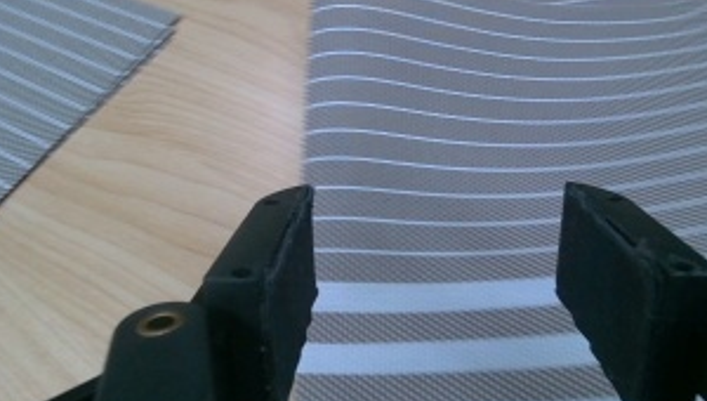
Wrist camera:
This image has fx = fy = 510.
mat (x, y):
(510, 104)
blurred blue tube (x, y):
can't see any blurred blue tube
pixel (331, 12) observed depth (inches):
10.9
pixel (472, 199) z-depth (inches):
8.6
